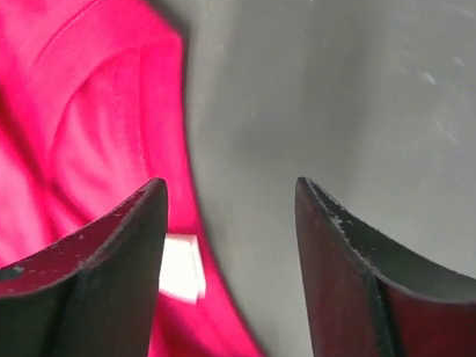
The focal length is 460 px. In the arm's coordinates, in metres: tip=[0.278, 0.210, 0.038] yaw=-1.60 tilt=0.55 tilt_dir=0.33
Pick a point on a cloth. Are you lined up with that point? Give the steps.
Cloth: pixel (27, 103)
Spot straight below the gripper: (244, 157)
Gap right in the picture ≈ -0.081 m
Gap up in the picture ≈ 0.019 m
Picture right, in the arm's axes = (cos(yaw), sin(yaw)) = (cos(-1.60), sin(-1.60)) = (-0.029, -1.000)
Picture up, in the arm's axes = (-sin(yaw), cos(yaw)) = (1.000, -0.029)
Move = gap right × picture right + gap up × picture up = -0.081 × (-0.029, -1.000) + 0.019 × (1.000, -0.029) = (0.021, 0.080) m
New position = tip + move = (0.278, 0.210) + (0.021, 0.080) = (0.299, 0.290) m
Distance to move = √(0.021² + 0.080²) = 0.083 m
Lined up (within 0.02 m)? 0.083 ≥ 0.02, so no
